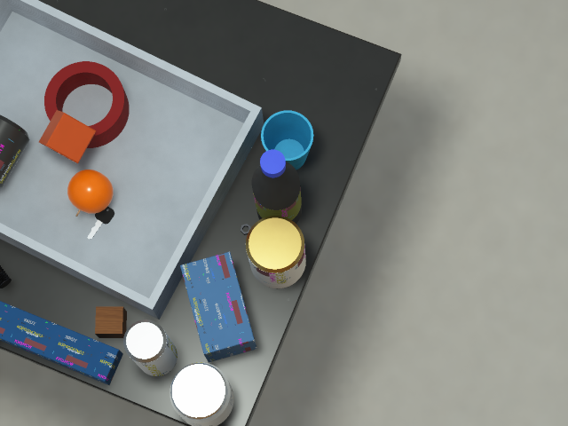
The range from the camera to the key is 1.9m.
The camera is separated from the jar at (201, 395) by 1.8m.
A string stretched from the key at (101, 219) to the box at (218, 307) would measure 0.2m.
